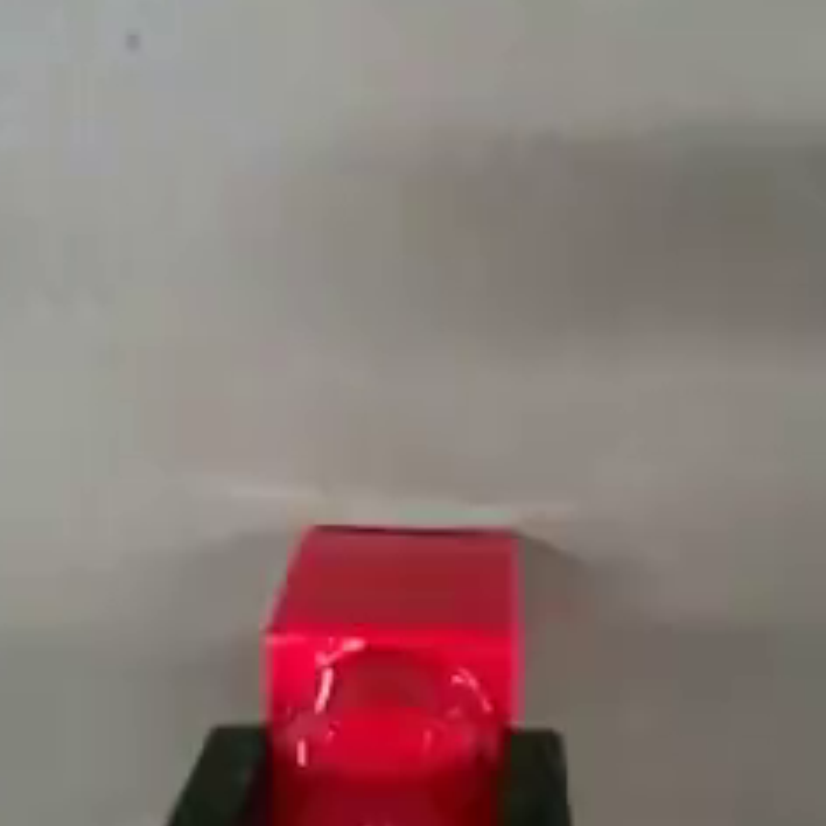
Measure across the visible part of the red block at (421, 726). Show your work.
True size ≈ 2.7 cm
Opposite edges: (267, 726), (509, 726)
Apparent size = 509 - 267 = 242 px
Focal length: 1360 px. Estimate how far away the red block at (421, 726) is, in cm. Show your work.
Depth = focal length · true size / apparent size = 1360 · 2.7 / 242 = 15.2 cm
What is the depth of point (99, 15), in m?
0.182
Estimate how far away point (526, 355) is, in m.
0.187
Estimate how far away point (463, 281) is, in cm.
18.6
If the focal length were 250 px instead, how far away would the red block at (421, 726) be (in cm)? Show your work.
Depth = focal length · true size / apparent size = 250 · 2.7 / 242 = 2.8 cm
